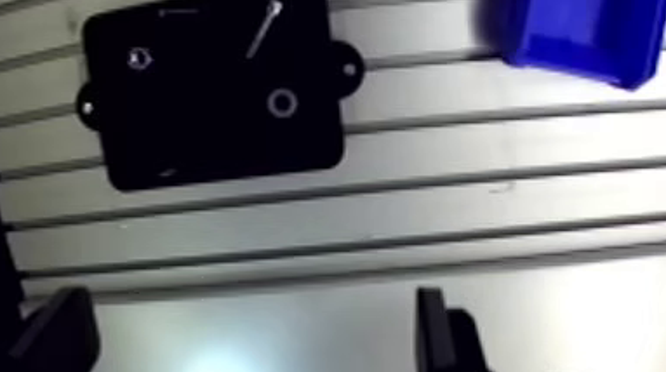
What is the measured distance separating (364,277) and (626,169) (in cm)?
24.3

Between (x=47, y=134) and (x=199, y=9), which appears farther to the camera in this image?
(x=47, y=134)

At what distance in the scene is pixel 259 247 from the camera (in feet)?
1.866

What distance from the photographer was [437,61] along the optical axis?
1.691 feet

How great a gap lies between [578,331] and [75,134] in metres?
0.477

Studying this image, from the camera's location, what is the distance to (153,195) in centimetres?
56.3

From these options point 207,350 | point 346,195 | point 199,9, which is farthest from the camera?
point 207,350

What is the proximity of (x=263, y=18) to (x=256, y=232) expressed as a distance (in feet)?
0.590

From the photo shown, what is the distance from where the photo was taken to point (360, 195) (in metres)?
0.548

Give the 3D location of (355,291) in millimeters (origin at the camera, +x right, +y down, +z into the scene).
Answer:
(19, 89, 562)

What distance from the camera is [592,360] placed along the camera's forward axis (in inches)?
22.19

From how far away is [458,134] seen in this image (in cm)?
52.6

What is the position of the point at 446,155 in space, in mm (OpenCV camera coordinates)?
(90, -25, 531)

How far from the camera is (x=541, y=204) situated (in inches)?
21.09

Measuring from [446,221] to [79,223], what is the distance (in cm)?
32.9

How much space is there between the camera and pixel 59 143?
556 mm

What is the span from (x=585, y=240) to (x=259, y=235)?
0.279 metres

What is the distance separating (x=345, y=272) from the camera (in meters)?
0.569

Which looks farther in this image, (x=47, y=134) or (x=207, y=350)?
(x=207, y=350)

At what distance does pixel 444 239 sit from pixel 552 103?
0.145 metres

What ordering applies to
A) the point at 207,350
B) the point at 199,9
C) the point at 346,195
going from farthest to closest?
the point at 207,350 → the point at 346,195 → the point at 199,9

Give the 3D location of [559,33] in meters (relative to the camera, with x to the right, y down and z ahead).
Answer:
(0.176, -0.121, 0.493)
